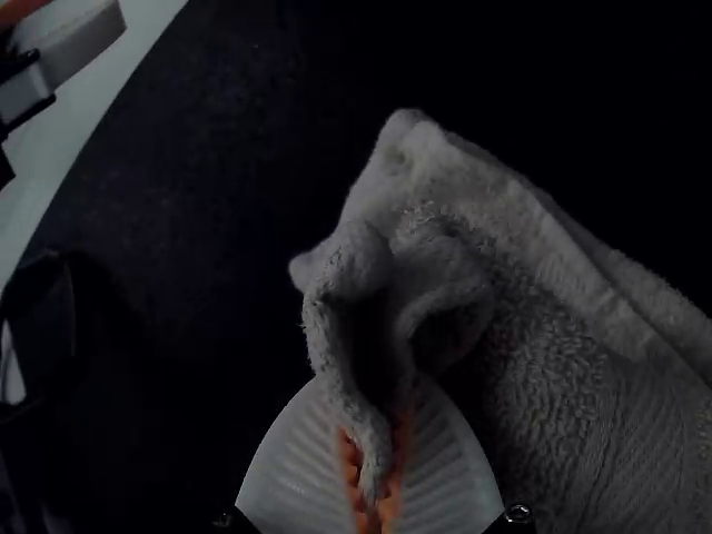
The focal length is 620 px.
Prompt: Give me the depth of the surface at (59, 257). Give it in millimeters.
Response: I'd say 365 millimeters.

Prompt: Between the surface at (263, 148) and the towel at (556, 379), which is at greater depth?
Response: The surface at (263, 148) is further away.

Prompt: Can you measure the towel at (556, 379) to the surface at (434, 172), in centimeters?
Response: The distance is about 7.2 centimeters.

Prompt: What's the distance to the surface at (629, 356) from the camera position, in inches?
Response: The camera is 6.2 inches from the surface at (629, 356).

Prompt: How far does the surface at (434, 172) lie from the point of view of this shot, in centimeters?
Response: Its depth is about 18.4 centimeters.

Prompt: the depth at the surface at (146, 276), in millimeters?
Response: Around 334 millimeters.

